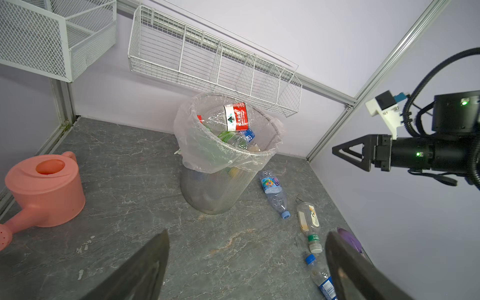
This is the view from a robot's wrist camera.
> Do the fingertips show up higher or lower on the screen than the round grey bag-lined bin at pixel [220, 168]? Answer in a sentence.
In the photo, the fingertips appear lower than the round grey bag-lined bin at pixel [220, 168].
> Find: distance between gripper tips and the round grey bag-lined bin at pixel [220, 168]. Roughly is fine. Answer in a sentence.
The round grey bag-lined bin at pixel [220, 168] is 284 mm away.
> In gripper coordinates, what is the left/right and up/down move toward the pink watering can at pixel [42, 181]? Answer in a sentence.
The alignment correction needed for the pink watering can at pixel [42, 181] in the gripper's frame is 378 mm to the left and 110 mm down.
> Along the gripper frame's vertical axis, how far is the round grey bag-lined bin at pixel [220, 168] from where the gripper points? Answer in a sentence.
In the gripper's frame, the vertical correction needed to align with the round grey bag-lined bin at pixel [220, 168] is 119 mm down.
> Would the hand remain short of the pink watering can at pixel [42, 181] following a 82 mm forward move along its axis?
Yes
